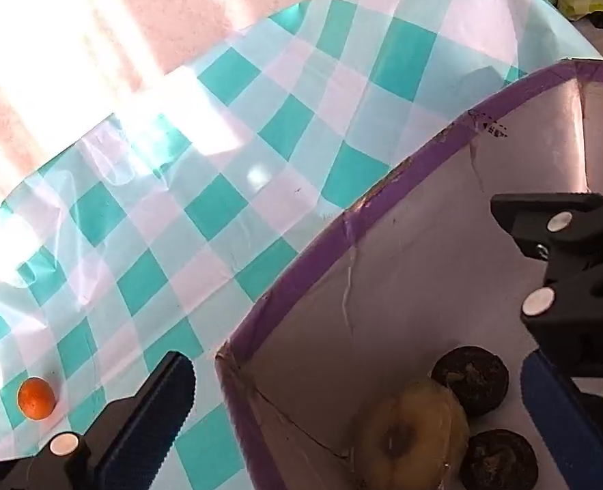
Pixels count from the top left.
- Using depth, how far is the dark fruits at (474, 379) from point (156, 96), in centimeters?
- 43.9 cm.
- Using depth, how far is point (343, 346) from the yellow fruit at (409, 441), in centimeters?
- 5.3 cm.
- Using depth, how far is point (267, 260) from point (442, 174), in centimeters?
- 21.1 cm.
